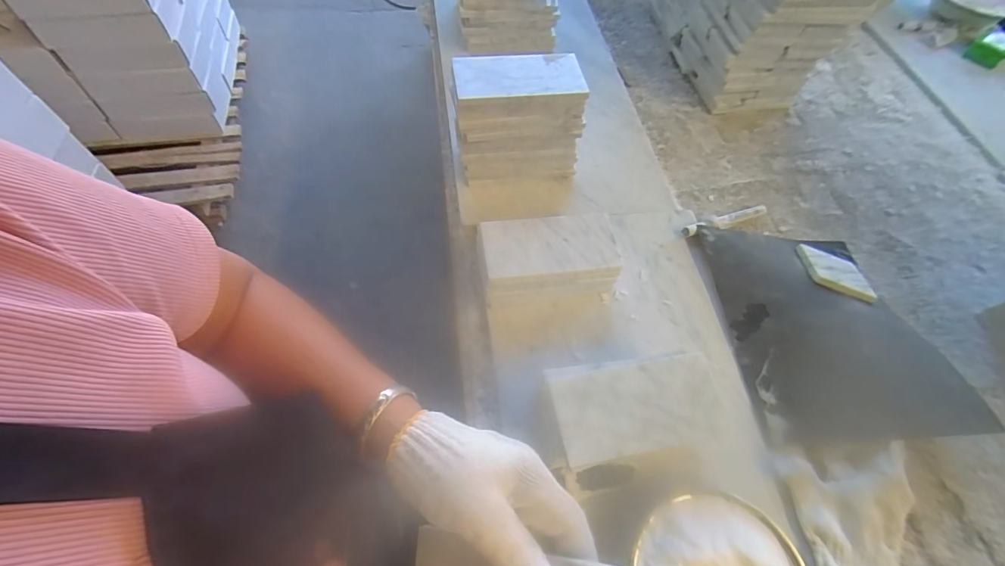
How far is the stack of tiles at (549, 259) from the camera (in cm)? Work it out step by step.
Edges: (482, 264), (618, 249)
Physical span: about 15.9 cm
Apparent span = sqrt((618 - 482)^2 + (264 - 249)^2) = 137 px
Focal length: about 440 px
Distance from the camera = focal length * physical span / apparent span = 440 * 15.9 / 137 = 51.1 cm
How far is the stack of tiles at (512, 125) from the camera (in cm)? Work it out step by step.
Edges: (453, 93), (588, 93)
Physical span: about 17.2 cm
Apparent span = 588 - 453 = 135 px
Distance from the camera = focal length * physical span / apparent span = 440 * 17.2 / 135 = 56.1 cm
